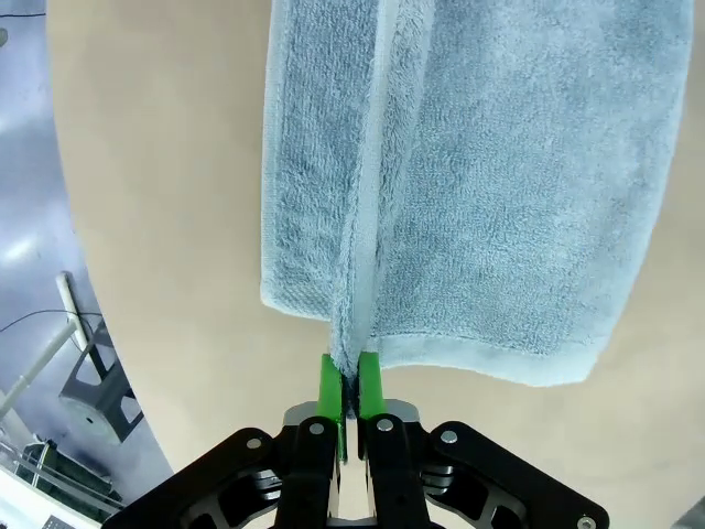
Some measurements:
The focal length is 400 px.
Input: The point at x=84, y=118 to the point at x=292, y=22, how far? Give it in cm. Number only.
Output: 11.5
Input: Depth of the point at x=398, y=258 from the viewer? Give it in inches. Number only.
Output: 6.5
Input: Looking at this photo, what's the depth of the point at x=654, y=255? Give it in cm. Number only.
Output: 15.4
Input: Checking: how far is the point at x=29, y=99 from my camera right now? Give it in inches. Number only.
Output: 40.7
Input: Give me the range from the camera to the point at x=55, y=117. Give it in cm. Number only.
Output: 15.8
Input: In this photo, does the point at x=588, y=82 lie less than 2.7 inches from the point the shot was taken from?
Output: No.
